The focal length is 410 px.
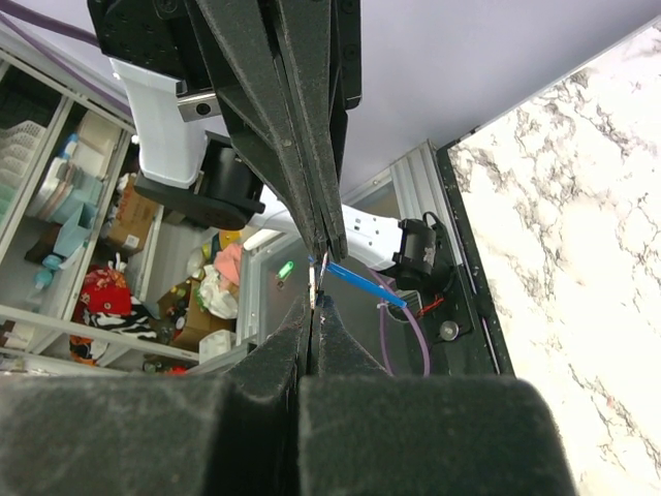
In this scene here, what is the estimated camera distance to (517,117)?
2.211ft

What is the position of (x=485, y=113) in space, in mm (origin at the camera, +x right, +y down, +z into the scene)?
(282, -253, 746)

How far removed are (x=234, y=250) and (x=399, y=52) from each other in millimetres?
1627

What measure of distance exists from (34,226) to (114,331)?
742 mm

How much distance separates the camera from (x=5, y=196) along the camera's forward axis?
1.807 metres

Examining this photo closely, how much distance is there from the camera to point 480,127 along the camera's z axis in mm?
721

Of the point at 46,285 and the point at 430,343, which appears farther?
the point at 46,285

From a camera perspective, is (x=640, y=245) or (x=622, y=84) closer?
(x=640, y=245)

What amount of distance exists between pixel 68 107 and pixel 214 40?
2617mm

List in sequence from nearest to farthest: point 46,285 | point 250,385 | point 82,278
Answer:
point 250,385 < point 82,278 < point 46,285

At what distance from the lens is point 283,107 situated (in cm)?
12.5

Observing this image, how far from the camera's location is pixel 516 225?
602mm

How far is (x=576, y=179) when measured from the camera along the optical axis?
56.5cm

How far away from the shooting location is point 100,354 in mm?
2021

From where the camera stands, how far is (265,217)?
473 mm

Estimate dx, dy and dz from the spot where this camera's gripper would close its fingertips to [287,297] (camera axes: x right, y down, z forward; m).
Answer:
(-0.096, 0.086, 0.765)

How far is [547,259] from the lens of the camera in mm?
551

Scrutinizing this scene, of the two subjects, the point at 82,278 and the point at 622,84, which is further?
the point at 82,278

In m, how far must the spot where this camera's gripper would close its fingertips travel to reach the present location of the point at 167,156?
0.296

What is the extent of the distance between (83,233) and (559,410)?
83.50 inches

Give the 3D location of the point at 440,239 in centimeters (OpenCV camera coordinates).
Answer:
(18.1, -1.9, 68.6)

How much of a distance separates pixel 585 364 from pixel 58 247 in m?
2.220

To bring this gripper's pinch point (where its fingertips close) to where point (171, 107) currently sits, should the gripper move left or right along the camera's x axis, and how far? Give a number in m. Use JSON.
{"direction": "left", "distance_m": 0.117}

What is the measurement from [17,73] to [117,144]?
582 mm

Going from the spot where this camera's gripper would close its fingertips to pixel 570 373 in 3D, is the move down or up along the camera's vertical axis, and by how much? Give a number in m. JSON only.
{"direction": "down", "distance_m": 0.128}

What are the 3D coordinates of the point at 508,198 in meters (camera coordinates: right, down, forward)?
(0.273, -0.080, 0.628)

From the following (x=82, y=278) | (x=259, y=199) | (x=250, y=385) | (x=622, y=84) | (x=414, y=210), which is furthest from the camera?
(x=82, y=278)
